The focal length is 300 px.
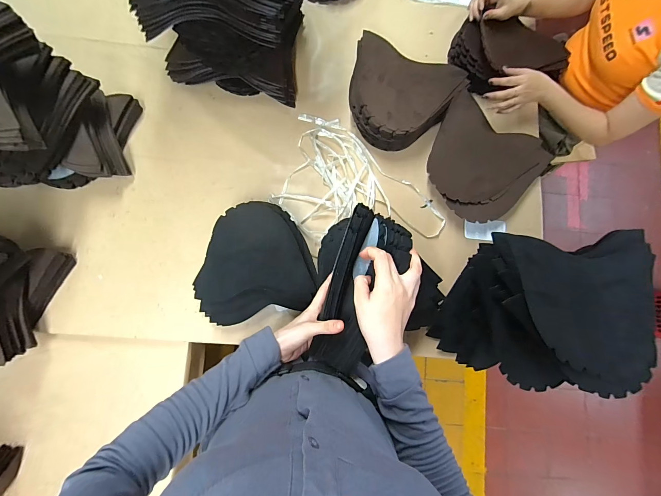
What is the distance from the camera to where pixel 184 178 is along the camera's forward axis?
0.732 metres

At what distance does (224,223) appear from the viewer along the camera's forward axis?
0.620m

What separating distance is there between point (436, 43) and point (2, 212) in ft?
3.751

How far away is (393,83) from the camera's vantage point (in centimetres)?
68.1

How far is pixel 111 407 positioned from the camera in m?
0.661

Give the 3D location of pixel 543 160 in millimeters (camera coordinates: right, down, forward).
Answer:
(527, -216, 729)

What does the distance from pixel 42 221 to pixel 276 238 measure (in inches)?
22.08

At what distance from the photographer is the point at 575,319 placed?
446 millimetres

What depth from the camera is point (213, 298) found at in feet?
2.062

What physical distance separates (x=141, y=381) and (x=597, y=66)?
1.246m

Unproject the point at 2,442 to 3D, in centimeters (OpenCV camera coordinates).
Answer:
(-71.3, 42.2, 65.1)

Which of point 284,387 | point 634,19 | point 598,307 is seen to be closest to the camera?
point 284,387

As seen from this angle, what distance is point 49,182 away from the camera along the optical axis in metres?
0.657

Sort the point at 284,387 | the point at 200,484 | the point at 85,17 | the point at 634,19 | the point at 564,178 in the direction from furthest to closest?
the point at 564,178 → the point at 85,17 → the point at 634,19 → the point at 284,387 → the point at 200,484

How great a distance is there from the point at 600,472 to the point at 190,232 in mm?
2010

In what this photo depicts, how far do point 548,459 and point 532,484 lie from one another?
136 mm

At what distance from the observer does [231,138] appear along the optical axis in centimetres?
74.8

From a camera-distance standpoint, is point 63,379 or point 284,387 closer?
point 284,387

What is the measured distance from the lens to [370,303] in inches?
15.12

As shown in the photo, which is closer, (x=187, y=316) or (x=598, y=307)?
(x=598, y=307)

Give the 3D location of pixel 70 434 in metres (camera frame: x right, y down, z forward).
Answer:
(-0.572, 0.411, 0.657)

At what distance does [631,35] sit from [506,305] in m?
0.653
